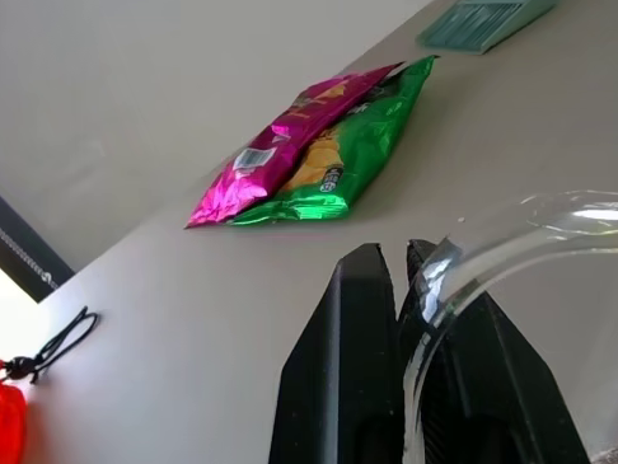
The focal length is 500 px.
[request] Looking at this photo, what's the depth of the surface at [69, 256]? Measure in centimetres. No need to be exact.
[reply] 68 centimetres
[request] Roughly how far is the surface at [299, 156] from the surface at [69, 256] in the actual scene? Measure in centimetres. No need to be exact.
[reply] 42 centimetres
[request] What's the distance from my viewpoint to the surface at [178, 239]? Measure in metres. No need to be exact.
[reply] 0.48 metres
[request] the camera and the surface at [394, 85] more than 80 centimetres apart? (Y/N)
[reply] N
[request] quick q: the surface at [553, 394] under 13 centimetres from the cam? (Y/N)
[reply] Y
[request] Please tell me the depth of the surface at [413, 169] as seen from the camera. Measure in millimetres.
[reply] 354 millimetres
